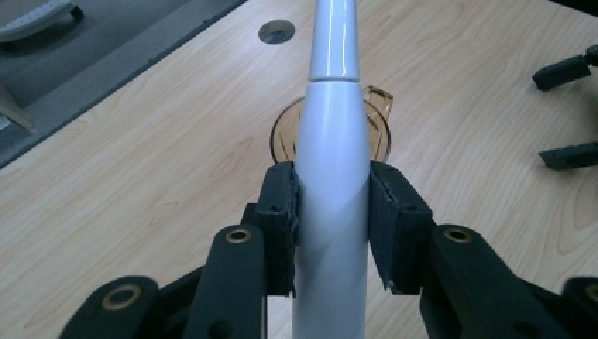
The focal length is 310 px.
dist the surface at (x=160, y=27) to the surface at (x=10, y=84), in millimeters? Around 693 mm.
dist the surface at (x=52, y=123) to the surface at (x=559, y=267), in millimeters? Around 1556 mm.
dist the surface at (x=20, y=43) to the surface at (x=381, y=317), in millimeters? Around 2025 mm.
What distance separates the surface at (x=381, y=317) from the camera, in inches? Approximately 9.2 in.
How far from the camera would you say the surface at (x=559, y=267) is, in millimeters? Somewhere near 237 mm.
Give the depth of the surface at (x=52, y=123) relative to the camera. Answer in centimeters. About 121.0 cm from the camera.
